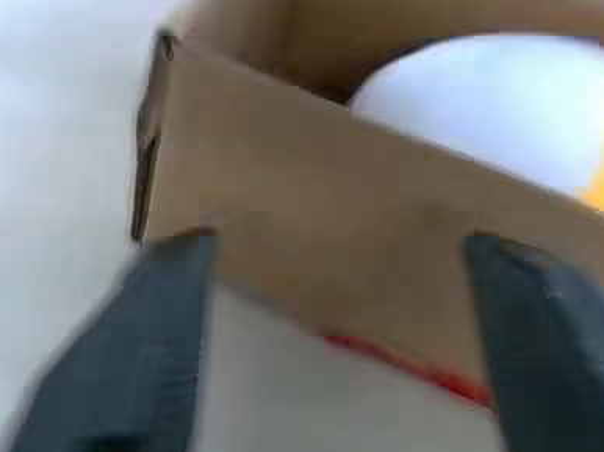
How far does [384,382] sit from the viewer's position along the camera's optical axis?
0.408 feet

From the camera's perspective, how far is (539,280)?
0.251 feet

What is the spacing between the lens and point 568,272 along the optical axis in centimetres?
7.7

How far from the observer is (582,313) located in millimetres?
70

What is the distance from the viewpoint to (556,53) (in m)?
0.15

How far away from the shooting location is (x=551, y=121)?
0.406 feet

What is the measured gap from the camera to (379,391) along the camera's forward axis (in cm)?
12.3

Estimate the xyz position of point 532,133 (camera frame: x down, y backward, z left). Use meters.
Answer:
(-0.018, -0.121, -0.045)

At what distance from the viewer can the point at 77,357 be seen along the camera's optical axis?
7.0 centimetres

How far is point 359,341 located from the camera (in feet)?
0.41

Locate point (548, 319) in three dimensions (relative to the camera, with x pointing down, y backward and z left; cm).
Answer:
(1.1, -7.2, -2.8)
